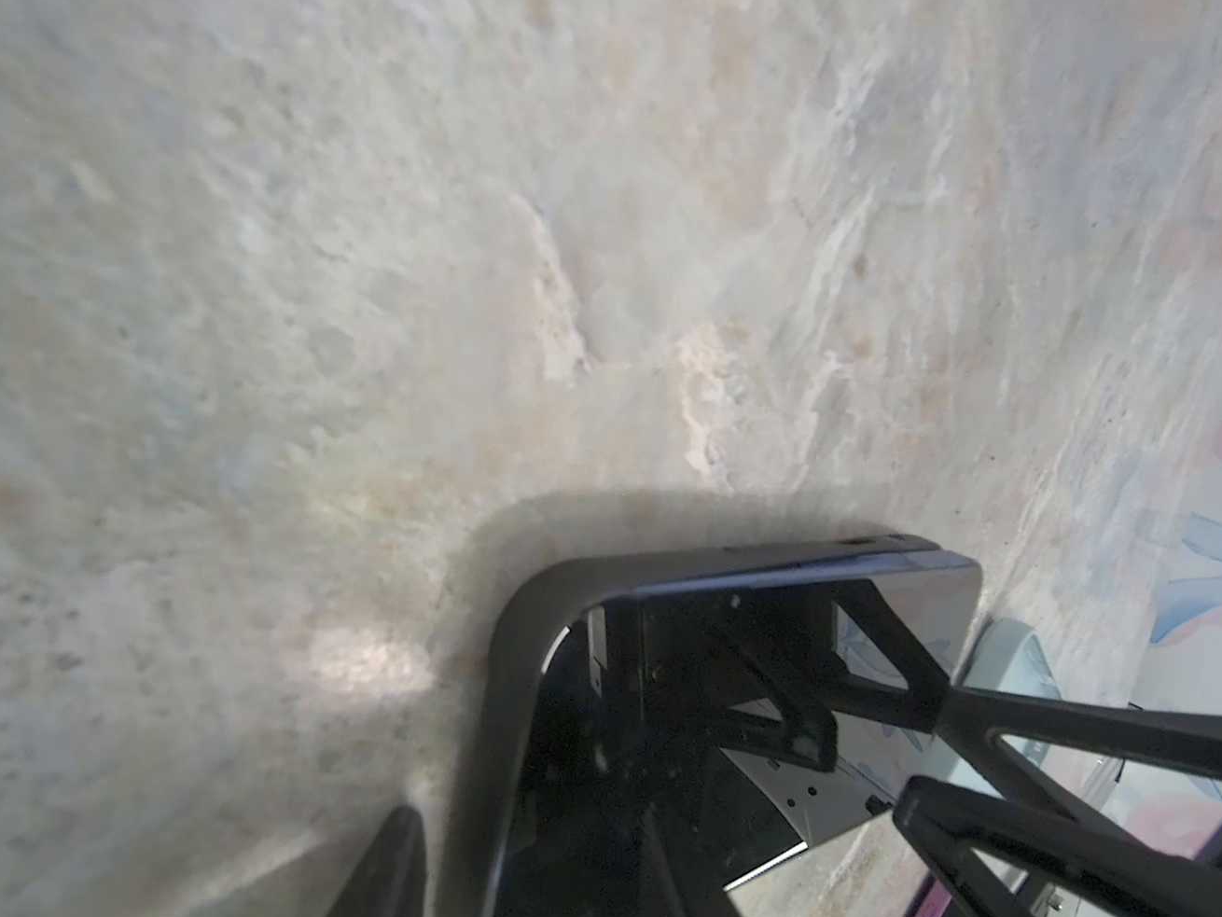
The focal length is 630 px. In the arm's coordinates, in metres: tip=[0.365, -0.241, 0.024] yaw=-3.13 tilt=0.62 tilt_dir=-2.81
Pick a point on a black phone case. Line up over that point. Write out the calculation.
Black phone case: at (504, 701)
Where the gripper would land: (516, 831)
Offset right in the image ≈ 0.000 m
Offset up in the image ≈ 0.019 m
Image right, in the arm's axes = (cos(yaw), sin(yaw)) = (cos(-3.13), sin(-3.13)) = (-1.000, -0.012)
Image up, in the arm's axes = (-sin(yaw), cos(yaw)) = (0.012, -1.000)
Move = offset right × image right + offset up × image up = 0.000 × (-1.000, -0.012) + 0.019 × (0.012, -1.000) = (0.000, -0.019) m
Goal = tip + move = (0.365, -0.241) + (0.000, -0.019) = (0.365, -0.260) m
Length of the move = √(0.000² + (-0.019)²) = 0.019 m
Already lined up (within 0.02 m)? 0.019 < 0.02, so yes
